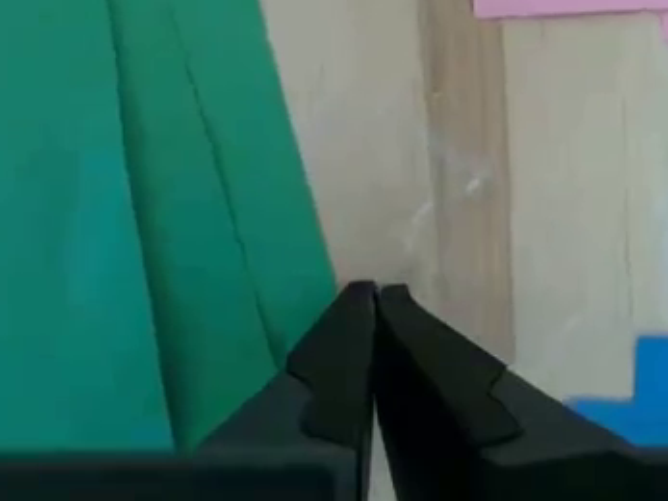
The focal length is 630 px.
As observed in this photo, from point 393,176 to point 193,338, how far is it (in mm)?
43

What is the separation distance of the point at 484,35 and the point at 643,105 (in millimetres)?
29

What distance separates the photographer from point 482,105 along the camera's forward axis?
0.10 metres

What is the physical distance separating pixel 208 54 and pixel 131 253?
0.04 metres

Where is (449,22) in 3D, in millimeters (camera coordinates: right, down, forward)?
(18, -37, 99)

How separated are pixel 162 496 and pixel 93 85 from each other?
8.3 centimetres

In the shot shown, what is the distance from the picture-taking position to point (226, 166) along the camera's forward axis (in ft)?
0.34

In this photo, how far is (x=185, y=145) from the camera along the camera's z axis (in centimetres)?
10.2

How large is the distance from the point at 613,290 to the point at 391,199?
4.0cm

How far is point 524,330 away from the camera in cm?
10.3

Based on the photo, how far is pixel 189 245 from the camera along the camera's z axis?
0.343 feet

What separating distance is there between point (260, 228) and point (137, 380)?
3.4 centimetres

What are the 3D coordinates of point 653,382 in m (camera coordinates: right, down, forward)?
(0.053, 0.022, 0.106)

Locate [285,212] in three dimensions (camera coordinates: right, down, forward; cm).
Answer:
(-0.8, -0.6, 10.3)

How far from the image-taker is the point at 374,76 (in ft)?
0.32

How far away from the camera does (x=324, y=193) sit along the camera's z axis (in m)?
0.10

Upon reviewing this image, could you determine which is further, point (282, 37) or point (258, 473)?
point (282, 37)

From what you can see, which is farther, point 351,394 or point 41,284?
point 41,284

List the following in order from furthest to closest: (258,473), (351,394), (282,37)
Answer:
(282,37)
(351,394)
(258,473)

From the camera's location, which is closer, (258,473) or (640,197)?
(258,473)

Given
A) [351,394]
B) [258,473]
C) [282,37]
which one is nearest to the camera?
[258,473]

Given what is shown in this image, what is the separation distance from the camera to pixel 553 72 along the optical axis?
10.1cm

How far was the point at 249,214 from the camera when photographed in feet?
0.34
